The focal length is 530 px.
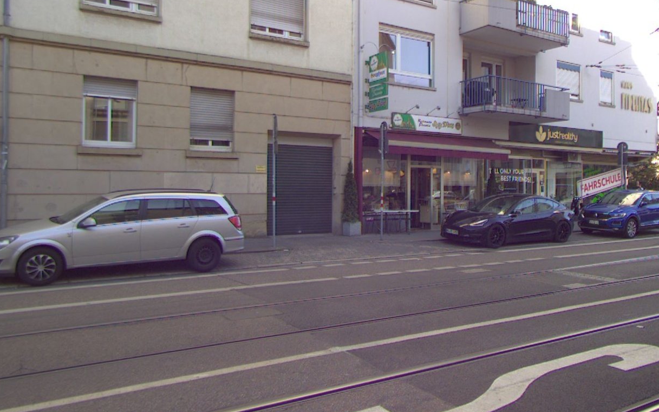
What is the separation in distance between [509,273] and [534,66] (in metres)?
14.4

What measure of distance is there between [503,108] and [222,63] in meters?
9.48

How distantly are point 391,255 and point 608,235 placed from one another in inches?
332

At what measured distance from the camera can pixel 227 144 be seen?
49.1 feet

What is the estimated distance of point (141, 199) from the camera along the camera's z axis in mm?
10153

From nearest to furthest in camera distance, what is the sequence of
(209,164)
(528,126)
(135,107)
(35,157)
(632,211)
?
(35,157)
(135,107)
(209,164)
(632,211)
(528,126)

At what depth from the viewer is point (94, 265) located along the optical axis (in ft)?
34.6

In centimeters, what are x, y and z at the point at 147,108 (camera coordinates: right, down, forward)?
(-455, -236, 1371)

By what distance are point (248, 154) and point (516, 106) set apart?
9.54m

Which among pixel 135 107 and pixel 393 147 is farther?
pixel 393 147

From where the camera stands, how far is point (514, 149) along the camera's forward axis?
21.3 metres

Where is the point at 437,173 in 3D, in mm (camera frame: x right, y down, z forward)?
(3889, -1120, 18937)

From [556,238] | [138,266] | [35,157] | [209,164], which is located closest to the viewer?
[138,266]

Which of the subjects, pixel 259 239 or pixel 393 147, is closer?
pixel 259 239

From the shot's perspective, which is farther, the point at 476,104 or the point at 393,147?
the point at 476,104

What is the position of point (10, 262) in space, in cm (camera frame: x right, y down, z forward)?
(-515, 87, 920)

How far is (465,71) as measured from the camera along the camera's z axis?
2048cm

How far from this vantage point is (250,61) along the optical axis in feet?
48.5

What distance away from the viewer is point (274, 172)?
15.8 metres

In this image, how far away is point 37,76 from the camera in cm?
1253

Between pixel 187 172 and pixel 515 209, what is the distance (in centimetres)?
904

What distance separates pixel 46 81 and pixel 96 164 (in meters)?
2.07

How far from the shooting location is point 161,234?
10.2 metres
